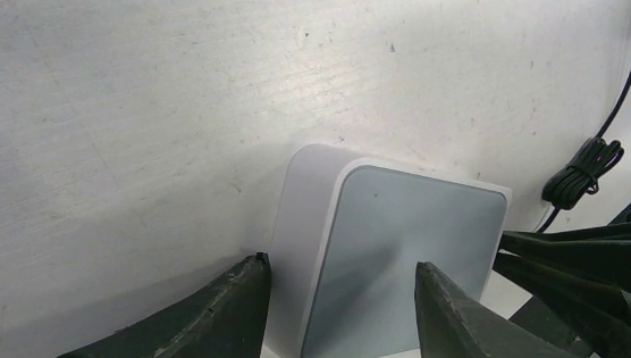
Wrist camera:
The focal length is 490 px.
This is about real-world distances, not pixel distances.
(1) distance from point (x=392, y=109) to point (x=162, y=223)?
Solution: 88 millimeters
(2) I'm trying to figure out how much farther back point (x=600, y=49) is than point (x=35, y=6). Any idea?
Solution: 171 millimeters
(3) Which is farther from the spot the photo was taken from, point (x=431, y=311) or point (x=162, y=223)?
Solution: point (x=162, y=223)
(4) What distance is point (x=280, y=109) from the camera at?
Solution: 145 millimeters
(5) Find the distance between point (x=600, y=49) and point (x=431, y=311).
Solution: 242 millimeters
(6) Compare the depth of point (x=106, y=22) and point (x=392, y=109); which is closer to the camera?
Solution: point (x=106, y=22)
